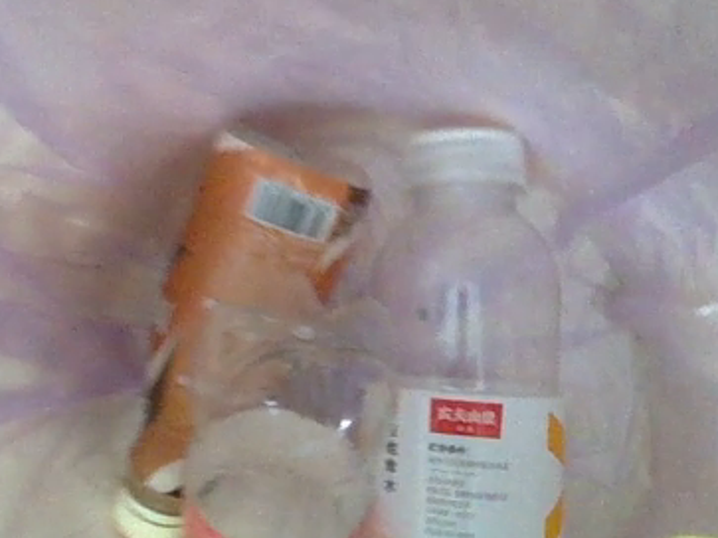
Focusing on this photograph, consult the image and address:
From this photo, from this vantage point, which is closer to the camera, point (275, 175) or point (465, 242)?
point (275, 175)

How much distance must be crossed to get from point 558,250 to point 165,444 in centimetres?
16.6

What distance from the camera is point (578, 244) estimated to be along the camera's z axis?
0.31 metres

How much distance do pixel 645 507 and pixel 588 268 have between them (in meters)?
0.09

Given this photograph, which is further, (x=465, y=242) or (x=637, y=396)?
(x=637, y=396)

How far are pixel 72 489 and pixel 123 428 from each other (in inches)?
1.48

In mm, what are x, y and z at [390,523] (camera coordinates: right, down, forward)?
(10, 82, 254)

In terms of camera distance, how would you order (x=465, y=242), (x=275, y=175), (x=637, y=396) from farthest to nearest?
1. (x=637, y=396)
2. (x=465, y=242)
3. (x=275, y=175)

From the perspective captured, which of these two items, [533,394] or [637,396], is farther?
[637,396]

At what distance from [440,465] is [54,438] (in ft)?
0.59

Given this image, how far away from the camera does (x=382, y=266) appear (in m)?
0.29

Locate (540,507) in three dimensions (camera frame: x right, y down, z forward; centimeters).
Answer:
(5.6, 7.4, 24.9)

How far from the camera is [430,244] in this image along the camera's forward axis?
28.3 cm

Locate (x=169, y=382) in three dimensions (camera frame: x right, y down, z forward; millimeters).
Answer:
(-69, 41, 276)

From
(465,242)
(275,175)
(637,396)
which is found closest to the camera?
(275,175)

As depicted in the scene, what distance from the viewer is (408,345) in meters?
0.27

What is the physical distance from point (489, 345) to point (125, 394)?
158 mm

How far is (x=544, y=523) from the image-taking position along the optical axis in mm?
249

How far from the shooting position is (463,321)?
272mm

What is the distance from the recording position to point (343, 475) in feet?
0.79

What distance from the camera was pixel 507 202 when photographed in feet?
0.94

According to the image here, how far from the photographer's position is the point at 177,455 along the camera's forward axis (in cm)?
28.3
